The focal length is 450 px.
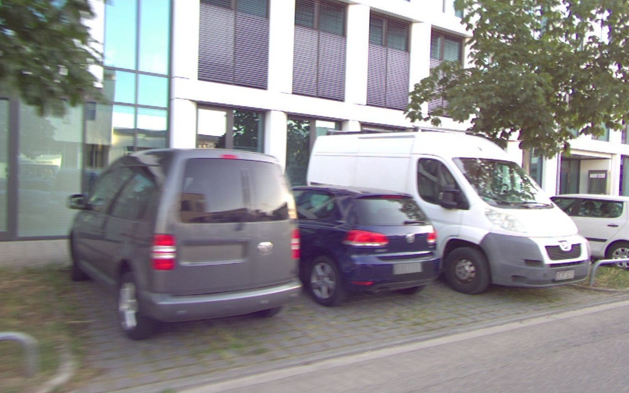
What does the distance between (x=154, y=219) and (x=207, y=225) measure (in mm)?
472

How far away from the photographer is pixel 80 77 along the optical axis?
17.4 feet

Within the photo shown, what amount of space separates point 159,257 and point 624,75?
29.8 feet

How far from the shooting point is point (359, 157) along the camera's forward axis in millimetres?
8892

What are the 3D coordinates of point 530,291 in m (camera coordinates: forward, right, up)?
(6.92, 3.14, -1.35)

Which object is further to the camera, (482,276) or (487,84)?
(487,84)

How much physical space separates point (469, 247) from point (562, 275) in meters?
1.29

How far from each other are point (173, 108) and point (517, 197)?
7.64 metres

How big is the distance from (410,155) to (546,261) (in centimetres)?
254

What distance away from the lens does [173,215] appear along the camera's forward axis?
3816 millimetres

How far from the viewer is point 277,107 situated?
40.3 feet

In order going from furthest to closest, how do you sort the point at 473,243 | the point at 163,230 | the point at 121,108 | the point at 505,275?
the point at 121,108
the point at 473,243
the point at 505,275
the point at 163,230

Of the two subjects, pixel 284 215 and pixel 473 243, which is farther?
pixel 473 243

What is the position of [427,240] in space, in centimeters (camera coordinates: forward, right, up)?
(649, 157, -60)

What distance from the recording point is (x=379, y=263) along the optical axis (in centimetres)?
545

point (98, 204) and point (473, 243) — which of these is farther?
point (473, 243)

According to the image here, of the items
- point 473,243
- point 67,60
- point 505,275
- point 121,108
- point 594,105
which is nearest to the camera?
point 67,60

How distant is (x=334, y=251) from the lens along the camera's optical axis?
5.45m

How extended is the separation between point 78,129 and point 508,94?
9225 millimetres

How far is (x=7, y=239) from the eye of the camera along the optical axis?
28.4 feet

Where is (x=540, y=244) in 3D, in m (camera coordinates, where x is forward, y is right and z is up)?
(6.47, 3.07, -0.63)

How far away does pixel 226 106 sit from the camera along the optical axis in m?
11.8

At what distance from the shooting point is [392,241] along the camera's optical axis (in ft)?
18.5
